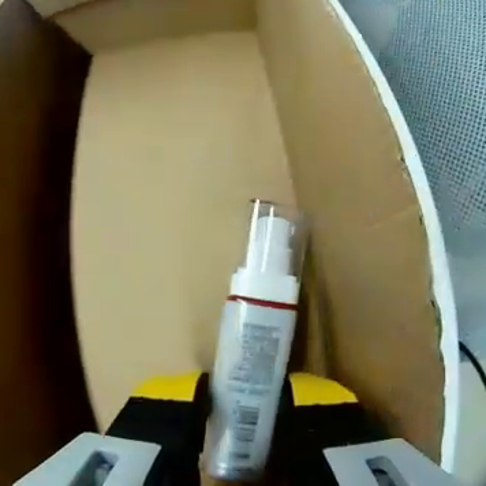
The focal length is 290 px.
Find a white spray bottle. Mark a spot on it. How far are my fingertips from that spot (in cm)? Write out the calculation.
Where the fingertips would meet: pixel (240, 350), depth ≈ 12.4 cm
White spray bottle: pixel (254, 361), depth ≈ 9.3 cm
Forward = object depth - fingertip depth = 9.3 - 12.4 = -3.1 cm
Right of the fingertips ≈ 0.6 cm
Down from the fingertips ≈ -0.9 cm
Distance = √(forward² + right² + down²) = √((-3.1)² + 0.6² + (-0.9)²) = 3.3 cm
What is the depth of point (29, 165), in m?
0.12
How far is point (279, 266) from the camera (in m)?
0.10
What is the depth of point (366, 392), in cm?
8.3
